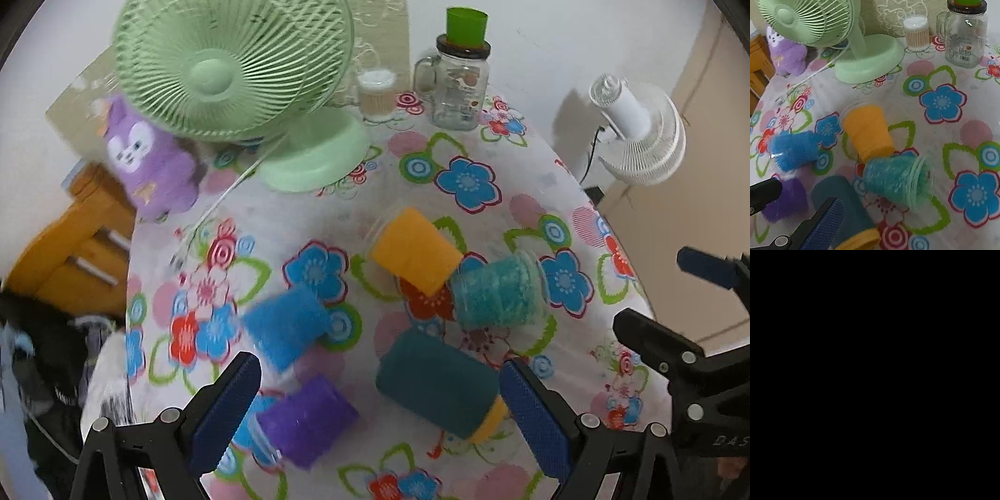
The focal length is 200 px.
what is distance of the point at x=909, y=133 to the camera 325 millimetres
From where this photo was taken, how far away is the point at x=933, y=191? 260 millimetres
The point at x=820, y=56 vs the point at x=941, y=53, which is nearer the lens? The point at x=941, y=53
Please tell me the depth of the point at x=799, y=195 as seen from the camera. 292 millimetres
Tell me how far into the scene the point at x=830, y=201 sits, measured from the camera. 106 millimetres
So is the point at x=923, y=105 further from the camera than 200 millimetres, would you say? Yes
